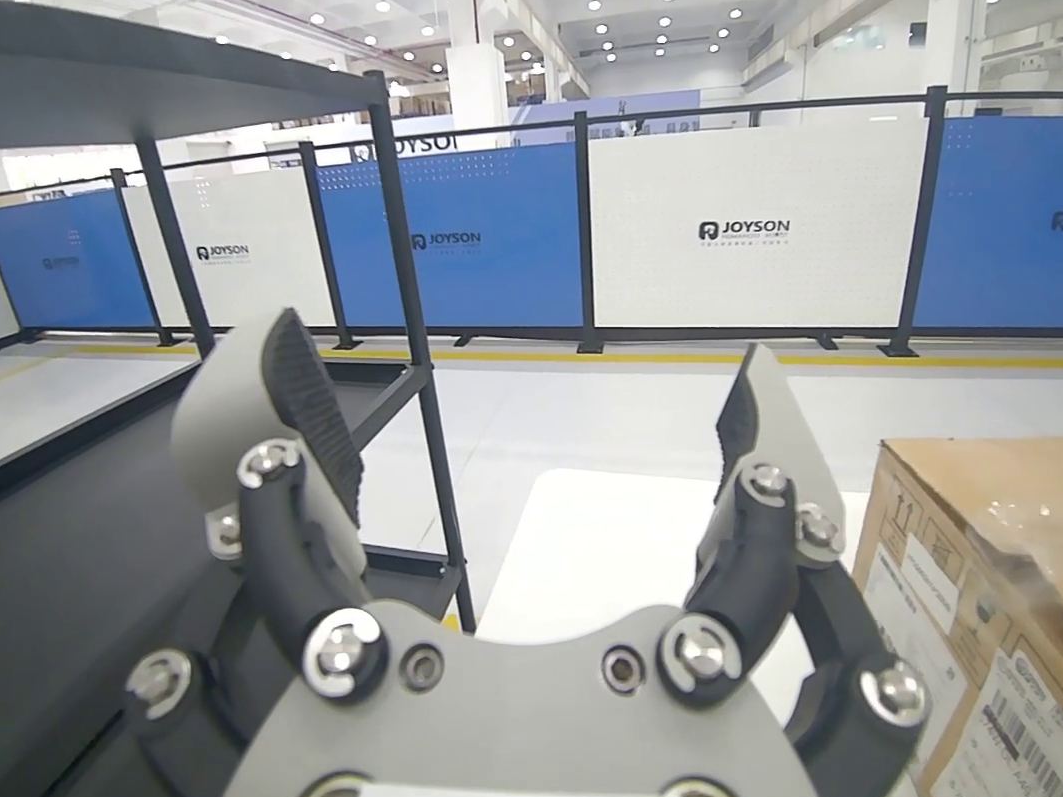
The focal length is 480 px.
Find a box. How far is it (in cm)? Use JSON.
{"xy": [1002, 568], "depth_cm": 19.7}
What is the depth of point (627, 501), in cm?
51.4
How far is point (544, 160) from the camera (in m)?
2.33
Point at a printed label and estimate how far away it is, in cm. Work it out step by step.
Position in the image: (935, 590)
Opposite edges: (906, 548), (954, 615)
Size in the image = sqrt((954 - 906)^2 + (615 - 548)^2) = 82 px
True size ≈ 4.6 cm
Distance = focal length * true size / size in the image = 480 * 4.6 / 82 = 26.9 cm
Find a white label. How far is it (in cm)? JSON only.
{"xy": [908, 630], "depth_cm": 27.3}
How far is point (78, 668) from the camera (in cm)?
25.1
